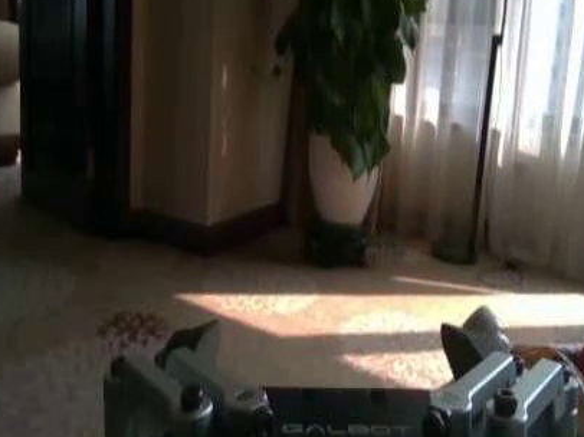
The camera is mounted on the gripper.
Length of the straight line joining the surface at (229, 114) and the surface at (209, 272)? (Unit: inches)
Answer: Best guess: 20.7 inches.
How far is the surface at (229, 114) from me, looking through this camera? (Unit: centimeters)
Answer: It's roughly 198.9 centimeters from the lens.
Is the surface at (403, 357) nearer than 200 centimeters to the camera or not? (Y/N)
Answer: Y.
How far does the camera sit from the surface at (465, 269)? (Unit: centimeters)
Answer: Approximately 206.4 centimeters.
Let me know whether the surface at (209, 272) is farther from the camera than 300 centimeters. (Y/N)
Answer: N.
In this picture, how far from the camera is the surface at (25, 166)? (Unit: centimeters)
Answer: I'd say 243.5 centimeters.
